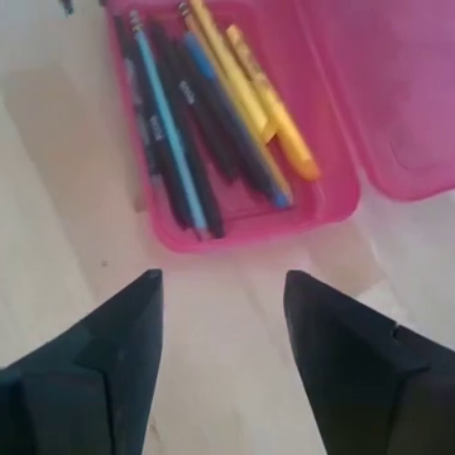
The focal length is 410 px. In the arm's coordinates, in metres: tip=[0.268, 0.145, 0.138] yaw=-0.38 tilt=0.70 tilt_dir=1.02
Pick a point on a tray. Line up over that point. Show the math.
Tray: pixel (331, 192)
Going straight down, the gripper lands at: (167, 337)
Error right in the picture ~ 0.120 m
Error up in the picture ~ 0.106 m
Picture right, in the arm's axes = (cos(yaw), sin(yaw)) = (cos(-0.38), sin(-0.38)) = (0.929, -0.371)
Picture up, in the arm's axes = (-sin(yaw), cos(yaw)) = (0.371, 0.929)
Move = error right * picture right + error up * picture up = 0.120 * (0.929, -0.371) + 0.106 * (0.371, 0.929) = (0.151, 0.054) m
New position = tip + move = (0.268, 0.145) + (0.151, 0.054) = (0.419, 0.199) m
Distance to move = sqrt(0.151**2 + 0.054**2) = 0.160 m
Lined up before moving (within 0.02 m)? 0.160 >= 0.02, so no
